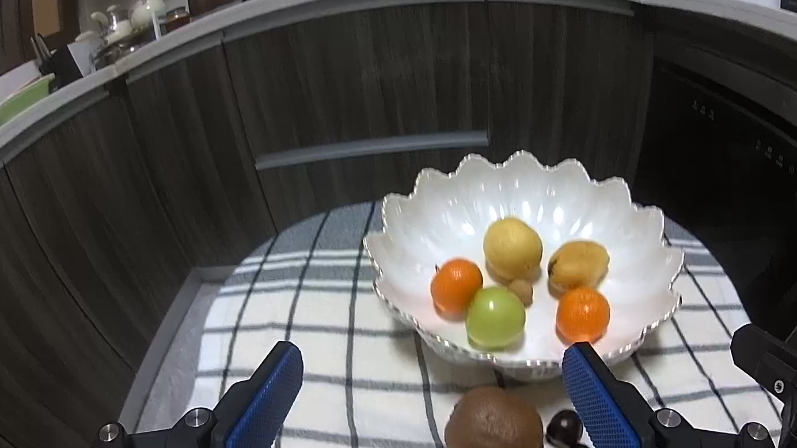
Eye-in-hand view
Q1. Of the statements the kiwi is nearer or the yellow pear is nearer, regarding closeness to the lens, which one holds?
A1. the kiwi is nearer

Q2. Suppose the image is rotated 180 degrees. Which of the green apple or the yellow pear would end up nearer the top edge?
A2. the green apple

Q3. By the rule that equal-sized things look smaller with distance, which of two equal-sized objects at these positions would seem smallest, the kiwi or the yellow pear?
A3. the yellow pear

